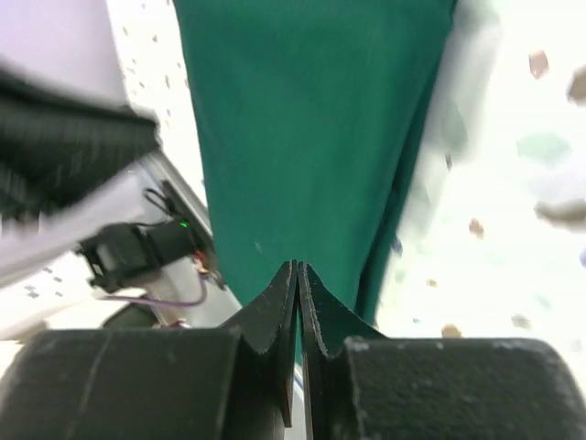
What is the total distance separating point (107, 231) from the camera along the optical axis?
477 mm

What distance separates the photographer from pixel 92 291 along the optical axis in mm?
455

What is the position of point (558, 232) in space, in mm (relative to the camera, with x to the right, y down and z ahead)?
(106, 3, 147)

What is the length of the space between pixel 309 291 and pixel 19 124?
0.635 ft

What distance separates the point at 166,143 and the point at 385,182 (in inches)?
16.38

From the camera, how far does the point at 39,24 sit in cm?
50.1

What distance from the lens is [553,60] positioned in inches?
4.97

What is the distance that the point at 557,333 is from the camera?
0.538 ft

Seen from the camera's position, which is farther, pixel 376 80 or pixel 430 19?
pixel 376 80

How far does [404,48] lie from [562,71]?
60mm

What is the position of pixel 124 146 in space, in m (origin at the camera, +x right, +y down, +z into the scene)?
(-0.112, -0.050, 0.227)

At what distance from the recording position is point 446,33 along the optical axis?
147 millimetres

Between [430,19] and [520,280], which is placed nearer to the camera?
[430,19]

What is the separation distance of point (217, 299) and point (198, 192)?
214 millimetres

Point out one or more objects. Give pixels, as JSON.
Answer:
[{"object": "cloth", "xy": [302, 119]}]

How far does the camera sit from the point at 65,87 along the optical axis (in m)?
0.57

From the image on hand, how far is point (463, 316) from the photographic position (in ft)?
0.67

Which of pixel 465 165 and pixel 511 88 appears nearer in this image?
pixel 511 88
